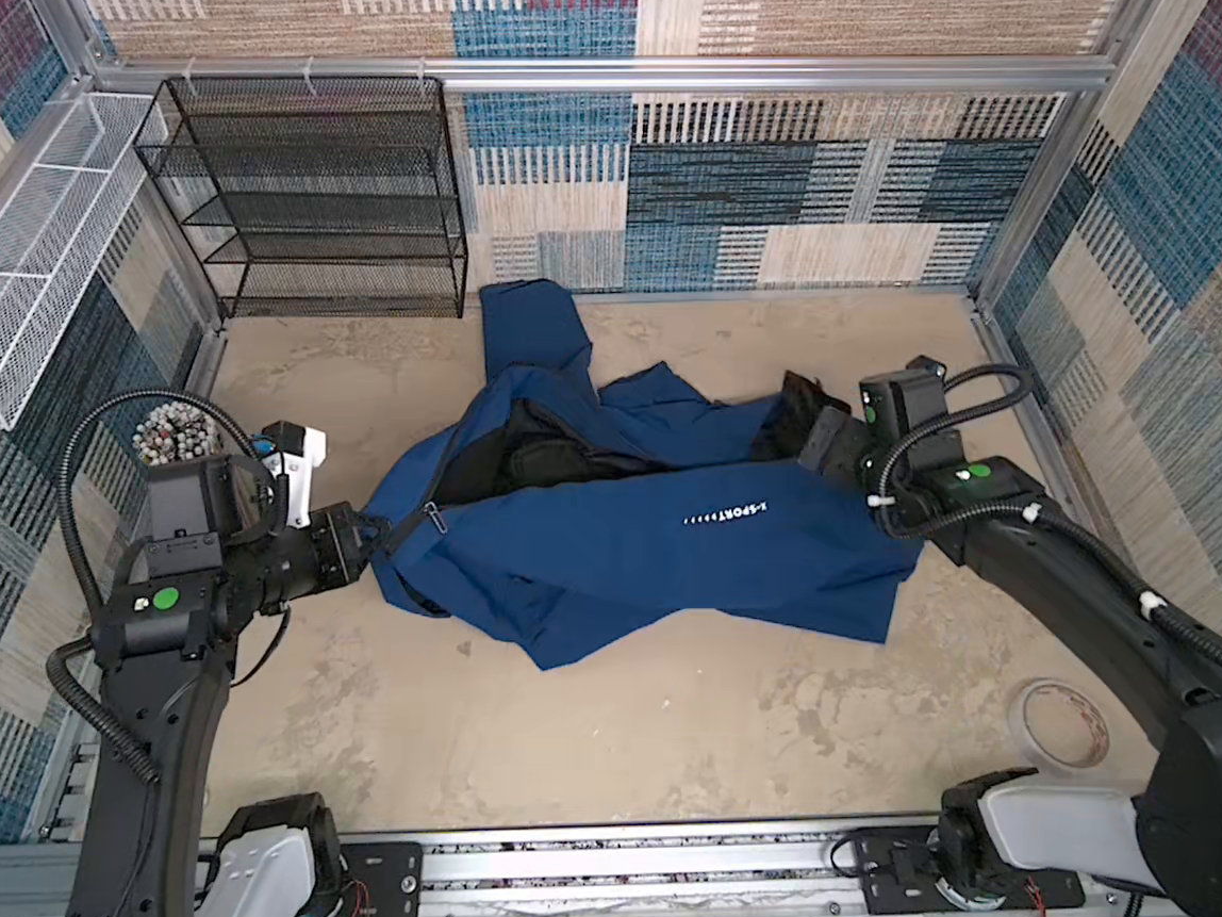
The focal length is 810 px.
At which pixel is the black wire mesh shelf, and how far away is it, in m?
(298, 196), 1.119 m
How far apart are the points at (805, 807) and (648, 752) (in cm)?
16.1
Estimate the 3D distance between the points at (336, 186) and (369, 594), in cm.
57.4
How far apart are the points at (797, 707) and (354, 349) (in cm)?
74.9
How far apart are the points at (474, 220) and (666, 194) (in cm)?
27.6
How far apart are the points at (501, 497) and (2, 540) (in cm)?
50.0
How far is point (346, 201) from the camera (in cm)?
113.0
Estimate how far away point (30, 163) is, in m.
0.82
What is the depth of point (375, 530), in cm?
74.3
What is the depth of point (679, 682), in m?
0.87
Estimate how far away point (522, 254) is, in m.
1.20
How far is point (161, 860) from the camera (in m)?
0.42
